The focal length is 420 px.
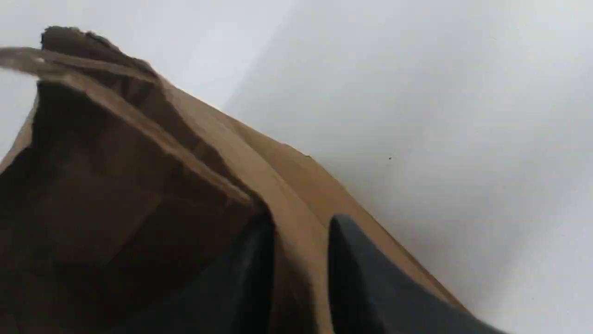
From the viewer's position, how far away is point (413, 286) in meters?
0.079

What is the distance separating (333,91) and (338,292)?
0.318 meters

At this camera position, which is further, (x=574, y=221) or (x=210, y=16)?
(x=210, y=16)

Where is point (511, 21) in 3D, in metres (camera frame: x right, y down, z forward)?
(0.169, -0.098, 0.341)

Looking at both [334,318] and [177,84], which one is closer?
[334,318]

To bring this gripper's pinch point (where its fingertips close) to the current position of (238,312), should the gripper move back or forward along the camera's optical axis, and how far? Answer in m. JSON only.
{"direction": "back", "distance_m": 0.053}

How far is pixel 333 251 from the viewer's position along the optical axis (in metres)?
0.103

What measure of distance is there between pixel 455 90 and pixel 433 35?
55mm

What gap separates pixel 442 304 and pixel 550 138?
0.952ft

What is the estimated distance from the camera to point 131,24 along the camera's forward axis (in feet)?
1.855

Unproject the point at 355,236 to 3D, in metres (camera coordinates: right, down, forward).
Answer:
(0.013, 0.022, 0.100)

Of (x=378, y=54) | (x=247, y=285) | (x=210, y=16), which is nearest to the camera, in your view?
(x=247, y=285)

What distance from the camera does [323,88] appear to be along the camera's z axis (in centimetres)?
41.0

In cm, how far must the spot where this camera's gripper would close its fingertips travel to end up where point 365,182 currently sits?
25.6

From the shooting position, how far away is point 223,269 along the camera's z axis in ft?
0.273

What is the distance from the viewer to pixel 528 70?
1.078 ft

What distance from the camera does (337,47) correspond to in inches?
16.22

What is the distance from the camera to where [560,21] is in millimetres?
324

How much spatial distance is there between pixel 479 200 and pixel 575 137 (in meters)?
0.080

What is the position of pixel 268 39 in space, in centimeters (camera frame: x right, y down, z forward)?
(-3.5, -11.1, 45.3)

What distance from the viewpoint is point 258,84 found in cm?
44.7

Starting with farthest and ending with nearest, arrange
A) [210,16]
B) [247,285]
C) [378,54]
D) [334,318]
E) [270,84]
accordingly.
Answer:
[210,16], [270,84], [378,54], [334,318], [247,285]

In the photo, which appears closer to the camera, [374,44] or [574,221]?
[574,221]

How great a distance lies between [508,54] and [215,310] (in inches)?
13.32

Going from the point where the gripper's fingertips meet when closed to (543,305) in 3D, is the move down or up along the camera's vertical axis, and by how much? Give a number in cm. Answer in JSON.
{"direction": "down", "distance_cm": 8.3}

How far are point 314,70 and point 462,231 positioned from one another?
0.661 ft

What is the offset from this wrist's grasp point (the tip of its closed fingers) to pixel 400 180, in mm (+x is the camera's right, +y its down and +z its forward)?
(84, 2, 236)
